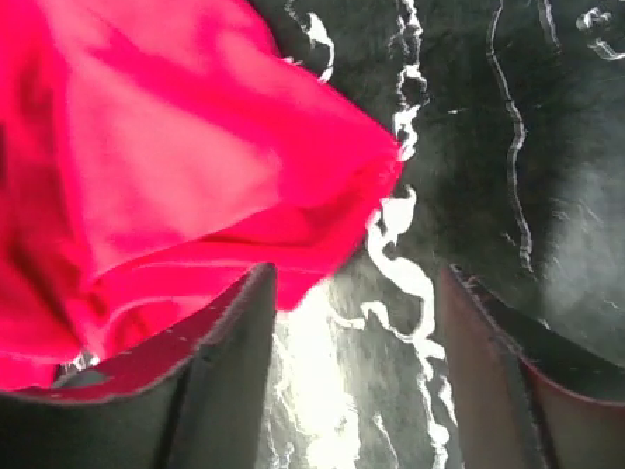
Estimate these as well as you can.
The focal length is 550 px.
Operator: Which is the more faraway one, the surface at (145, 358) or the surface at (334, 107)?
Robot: the surface at (334, 107)
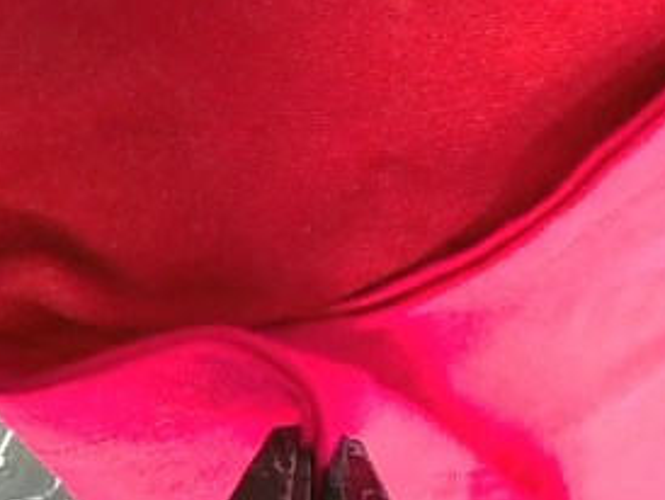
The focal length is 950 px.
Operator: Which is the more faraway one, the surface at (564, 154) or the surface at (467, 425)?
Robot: the surface at (467, 425)
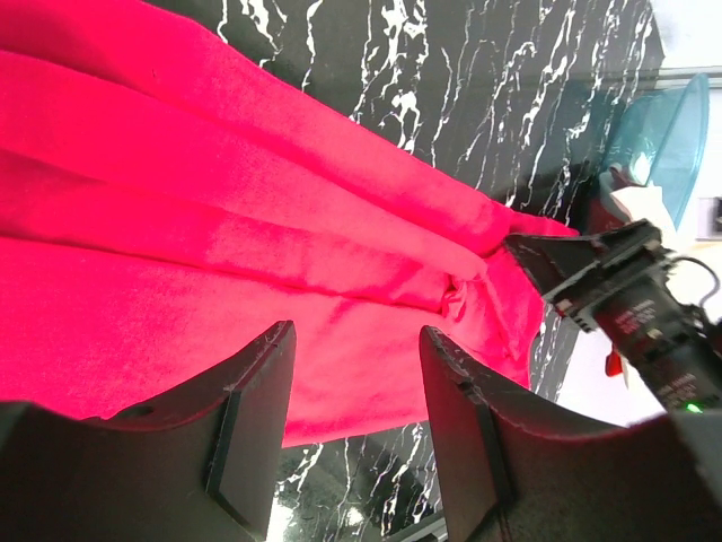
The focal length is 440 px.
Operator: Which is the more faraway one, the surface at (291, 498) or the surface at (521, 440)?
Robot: the surface at (291, 498)
